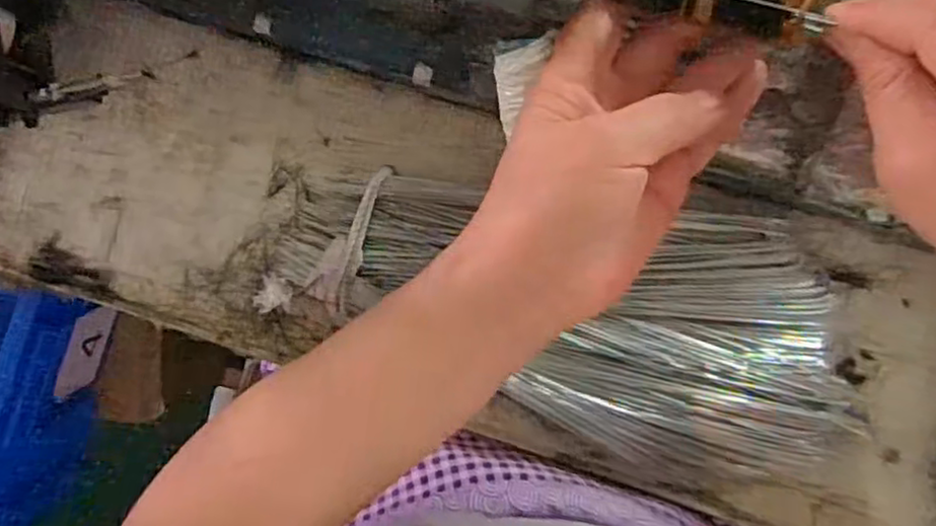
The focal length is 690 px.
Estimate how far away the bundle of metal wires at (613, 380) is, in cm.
39.2
